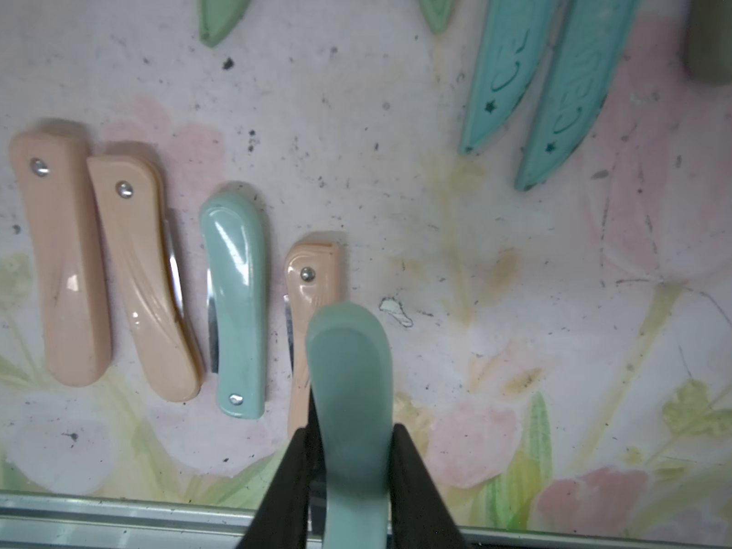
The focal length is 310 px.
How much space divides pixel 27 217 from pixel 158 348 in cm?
6.3

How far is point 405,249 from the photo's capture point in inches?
5.02

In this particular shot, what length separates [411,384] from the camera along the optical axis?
0.153 meters

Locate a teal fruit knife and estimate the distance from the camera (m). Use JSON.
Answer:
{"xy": [347, 371], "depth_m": 0.075}

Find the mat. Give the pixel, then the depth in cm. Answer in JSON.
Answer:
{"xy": [481, 238], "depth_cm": 12.8}

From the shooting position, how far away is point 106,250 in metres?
0.117

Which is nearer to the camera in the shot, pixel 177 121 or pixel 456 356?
pixel 177 121

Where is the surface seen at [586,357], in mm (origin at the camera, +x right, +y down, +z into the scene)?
(104, 37, 155)

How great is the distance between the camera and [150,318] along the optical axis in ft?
0.387

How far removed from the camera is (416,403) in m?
0.158

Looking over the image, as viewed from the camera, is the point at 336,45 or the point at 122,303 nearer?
the point at 336,45

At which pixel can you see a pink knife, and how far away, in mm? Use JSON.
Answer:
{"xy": [311, 275], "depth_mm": 119}

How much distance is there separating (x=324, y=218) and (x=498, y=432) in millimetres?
140

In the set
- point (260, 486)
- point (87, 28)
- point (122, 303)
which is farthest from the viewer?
point (260, 486)

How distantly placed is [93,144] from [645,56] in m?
0.193

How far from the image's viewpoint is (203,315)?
13.2 cm

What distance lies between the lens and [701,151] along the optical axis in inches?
4.83

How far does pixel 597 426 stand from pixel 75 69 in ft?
0.886

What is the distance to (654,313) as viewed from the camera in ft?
0.486

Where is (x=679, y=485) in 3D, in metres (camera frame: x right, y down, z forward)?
(0.182, 0.115, 0.195)
